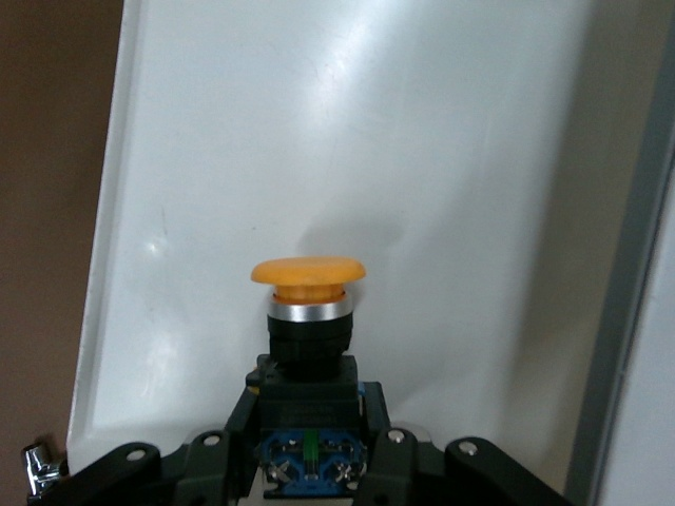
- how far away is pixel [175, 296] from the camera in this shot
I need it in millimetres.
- 176 millimetres
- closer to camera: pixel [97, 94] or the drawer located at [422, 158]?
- The drawer located at [422, 158]
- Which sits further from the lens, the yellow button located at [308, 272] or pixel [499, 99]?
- Pixel [499, 99]
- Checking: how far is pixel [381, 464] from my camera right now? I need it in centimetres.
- 9.9 centimetres
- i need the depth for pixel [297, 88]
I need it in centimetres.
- 16.6 centimetres
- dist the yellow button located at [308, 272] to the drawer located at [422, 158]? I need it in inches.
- 2.8 inches
